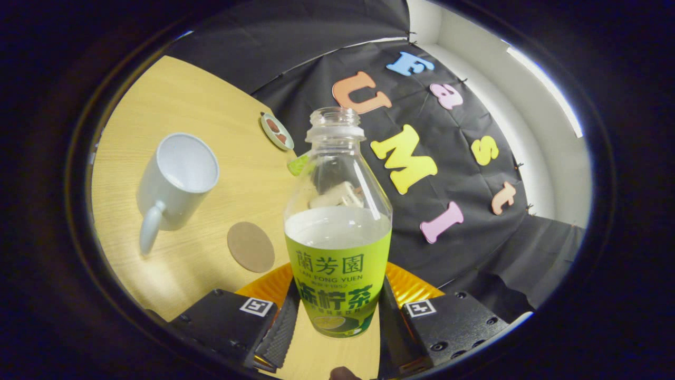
distance to the spot at pixel column 479, row 254 minus distance to the spot at pixel column 321, row 202:
648 millimeters
viewer distance to the spot at pixel column 325, row 106:
800 millimeters
distance from camera to the spot at pixel column 439, row 154:
806 millimeters
further back: the spot at pixel column 374, row 109 or the spot at pixel column 223, row 133:
the spot at pixel column 374, row 109
the spot at pixel column 275, row 176 range from camera:
528 millimeters
estimated 3D distance, the spot at pixel column 325, row 106 to the spot at pixel column 439, row 154:
693 millimeters
